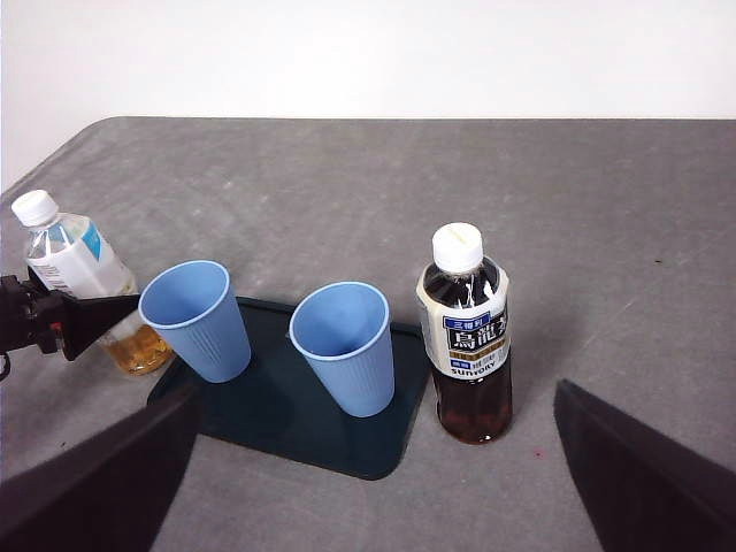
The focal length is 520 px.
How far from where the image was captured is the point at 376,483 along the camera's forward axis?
432 mm

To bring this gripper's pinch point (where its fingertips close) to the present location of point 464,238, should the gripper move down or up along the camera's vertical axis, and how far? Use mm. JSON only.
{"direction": "up", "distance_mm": 52}

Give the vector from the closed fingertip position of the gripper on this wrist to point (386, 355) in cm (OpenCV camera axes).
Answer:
(0.7, 3.9, 31.0)

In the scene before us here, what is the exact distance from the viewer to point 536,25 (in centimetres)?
68.6

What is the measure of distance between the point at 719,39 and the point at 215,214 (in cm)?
68.8

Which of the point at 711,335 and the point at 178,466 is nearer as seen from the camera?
the point at 178,466

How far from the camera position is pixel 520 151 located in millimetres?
725

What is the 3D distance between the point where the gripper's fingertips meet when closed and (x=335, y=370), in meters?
0.293

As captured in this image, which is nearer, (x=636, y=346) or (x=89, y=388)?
(x=636, y=346)

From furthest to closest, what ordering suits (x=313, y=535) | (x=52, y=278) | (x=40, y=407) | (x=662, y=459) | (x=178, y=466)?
1. (x=40, y=407)
2. (x=52, y=278)
3. (x=313, y=535)
4. (x=178, y=466)
5. (x=662, y=459)

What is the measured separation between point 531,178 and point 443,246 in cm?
40.7

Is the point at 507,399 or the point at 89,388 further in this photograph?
the point at 89,388

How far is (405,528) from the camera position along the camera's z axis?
1.326ft

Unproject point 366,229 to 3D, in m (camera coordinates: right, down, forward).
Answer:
(-0.014, -0.058, 0.666)

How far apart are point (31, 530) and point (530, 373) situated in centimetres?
45.4

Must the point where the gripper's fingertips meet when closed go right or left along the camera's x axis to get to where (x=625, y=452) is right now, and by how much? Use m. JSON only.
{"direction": "right", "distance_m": 0.043}

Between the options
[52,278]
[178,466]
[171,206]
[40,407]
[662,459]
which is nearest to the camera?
[662,459]

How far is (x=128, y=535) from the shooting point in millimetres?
94

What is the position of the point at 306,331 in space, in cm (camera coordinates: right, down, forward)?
(-6.1, 4.9, 44.5)

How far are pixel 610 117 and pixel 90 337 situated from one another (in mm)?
708

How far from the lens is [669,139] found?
2.236ft

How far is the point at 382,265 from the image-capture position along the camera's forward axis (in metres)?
0.615

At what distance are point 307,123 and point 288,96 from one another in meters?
0.056

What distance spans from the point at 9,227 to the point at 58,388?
1.282ft

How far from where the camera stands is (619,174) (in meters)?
0.652

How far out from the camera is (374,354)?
410mm

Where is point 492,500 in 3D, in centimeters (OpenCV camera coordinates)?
(9.0, 17.7, 40.7)
